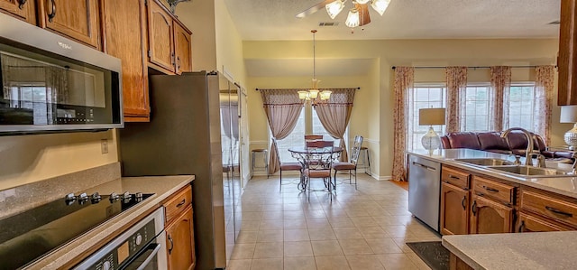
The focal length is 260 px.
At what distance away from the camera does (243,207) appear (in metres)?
4.05

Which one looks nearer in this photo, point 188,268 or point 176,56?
point 188,268

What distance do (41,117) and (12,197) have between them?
1.86 ft

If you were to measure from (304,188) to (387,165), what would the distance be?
1986 millimetres

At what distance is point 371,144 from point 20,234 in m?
5.82

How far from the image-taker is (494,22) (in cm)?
458

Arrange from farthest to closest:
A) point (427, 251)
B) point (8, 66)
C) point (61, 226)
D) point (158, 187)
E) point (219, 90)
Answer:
point (427, 251) > point (219, 90) > point (158, 187) > point (61, 226) > point (8, 66)

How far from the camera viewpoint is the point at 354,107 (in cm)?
633

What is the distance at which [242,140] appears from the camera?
5129mm

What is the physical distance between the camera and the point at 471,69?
18.4 ft

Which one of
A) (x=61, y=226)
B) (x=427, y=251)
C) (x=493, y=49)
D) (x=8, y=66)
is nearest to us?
(x=8, y=66)

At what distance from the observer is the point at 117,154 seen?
2.11 metres

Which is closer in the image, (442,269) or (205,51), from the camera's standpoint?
(442,269)

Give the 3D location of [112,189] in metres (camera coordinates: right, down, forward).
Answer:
(-1.18, 0.36, 1.76)

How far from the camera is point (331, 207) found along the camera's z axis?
3.95 metres

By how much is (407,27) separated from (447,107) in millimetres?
2006

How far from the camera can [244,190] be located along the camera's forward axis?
4957 mm

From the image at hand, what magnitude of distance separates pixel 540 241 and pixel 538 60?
6.76 metres

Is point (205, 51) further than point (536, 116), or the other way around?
point (536, 116)

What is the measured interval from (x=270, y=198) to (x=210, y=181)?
244cm

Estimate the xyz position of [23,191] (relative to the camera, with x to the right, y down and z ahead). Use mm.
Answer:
(-1346, 289, 1344)

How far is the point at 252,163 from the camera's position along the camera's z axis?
6.17 m

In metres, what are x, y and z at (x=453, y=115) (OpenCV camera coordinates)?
(3.50, -0.42, 5.59)
